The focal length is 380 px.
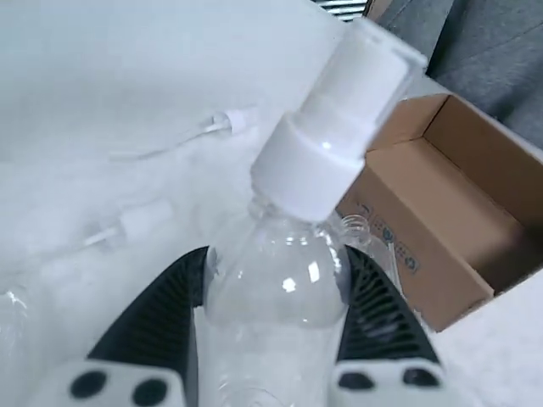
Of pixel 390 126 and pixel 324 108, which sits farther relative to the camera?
pixel 390 126

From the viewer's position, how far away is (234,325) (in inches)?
4.67

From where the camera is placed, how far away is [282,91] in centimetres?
39.0

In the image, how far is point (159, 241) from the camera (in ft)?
0.774

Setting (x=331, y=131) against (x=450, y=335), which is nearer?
(x=331, y=131)

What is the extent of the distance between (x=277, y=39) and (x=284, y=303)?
16.43 inches

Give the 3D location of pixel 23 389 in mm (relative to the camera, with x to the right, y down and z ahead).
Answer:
(-114, 83, 169)

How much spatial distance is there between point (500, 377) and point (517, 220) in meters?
0.166

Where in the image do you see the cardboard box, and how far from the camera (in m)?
(407,271), 0.253 m

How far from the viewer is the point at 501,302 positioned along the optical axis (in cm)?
27.6

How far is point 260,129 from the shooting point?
0.337 metres

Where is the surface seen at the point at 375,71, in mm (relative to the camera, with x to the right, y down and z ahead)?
(22, -30, 88)

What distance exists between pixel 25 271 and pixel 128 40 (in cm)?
25.9

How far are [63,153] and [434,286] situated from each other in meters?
0.259

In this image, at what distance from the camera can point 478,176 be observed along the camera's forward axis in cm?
36.8

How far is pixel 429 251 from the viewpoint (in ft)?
0.767

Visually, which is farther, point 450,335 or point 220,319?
point 450,335

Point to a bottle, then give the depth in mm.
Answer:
(276, 281), 113 mm

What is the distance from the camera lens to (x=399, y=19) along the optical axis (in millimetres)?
527
